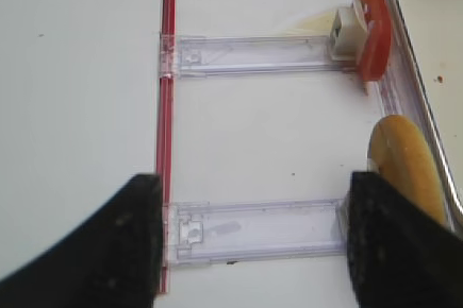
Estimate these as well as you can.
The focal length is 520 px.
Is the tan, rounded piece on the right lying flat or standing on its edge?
Standing on its edge

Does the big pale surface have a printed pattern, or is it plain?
Plain, with a few small dark specks

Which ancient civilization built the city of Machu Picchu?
The Inca

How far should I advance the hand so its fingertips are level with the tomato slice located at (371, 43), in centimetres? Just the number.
24.5

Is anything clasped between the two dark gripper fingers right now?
No, nothing between them

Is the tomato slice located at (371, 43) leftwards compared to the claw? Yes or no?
no

